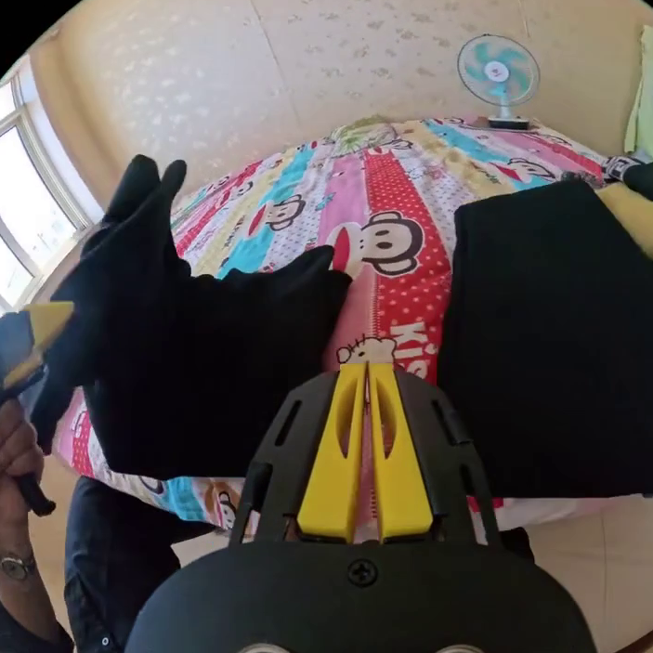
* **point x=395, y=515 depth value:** 0.05 metres
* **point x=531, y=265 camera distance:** 0.18 metres
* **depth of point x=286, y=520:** 0.05 metres
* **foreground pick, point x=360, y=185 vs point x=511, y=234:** Point x=511, y=234
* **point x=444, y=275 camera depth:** 0.33 metres
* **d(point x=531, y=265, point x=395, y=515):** 0.23 metres
